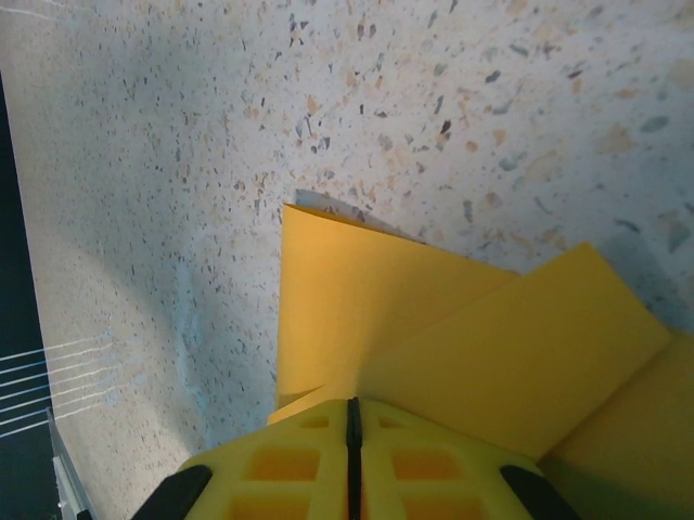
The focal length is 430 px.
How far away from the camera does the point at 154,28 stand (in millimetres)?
152

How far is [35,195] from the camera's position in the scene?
0.411 m

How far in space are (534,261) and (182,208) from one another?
129 millimetres

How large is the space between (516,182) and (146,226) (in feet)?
0.553

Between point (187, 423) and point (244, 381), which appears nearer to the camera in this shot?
point (244, 381)

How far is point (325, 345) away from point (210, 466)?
42 millimetres

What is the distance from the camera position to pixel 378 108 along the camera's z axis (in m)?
0.081

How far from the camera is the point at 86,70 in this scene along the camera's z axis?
0.222 m

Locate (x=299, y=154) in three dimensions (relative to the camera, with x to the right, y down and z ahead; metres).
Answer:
(-0.012, -0.026, 0.101)

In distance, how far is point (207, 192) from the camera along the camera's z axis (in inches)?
5.47

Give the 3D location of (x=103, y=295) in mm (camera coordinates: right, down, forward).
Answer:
(-153, 19, 264)

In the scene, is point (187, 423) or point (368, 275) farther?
point (187, 423)

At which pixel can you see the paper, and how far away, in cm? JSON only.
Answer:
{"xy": [358, 314], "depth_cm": 9.1}

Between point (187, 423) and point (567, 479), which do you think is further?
point (187, 423)

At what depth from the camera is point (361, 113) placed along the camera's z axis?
0.085 m

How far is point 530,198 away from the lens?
2.47 inches

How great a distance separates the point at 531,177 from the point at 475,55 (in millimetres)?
21

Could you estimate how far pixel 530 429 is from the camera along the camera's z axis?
0.214 ft
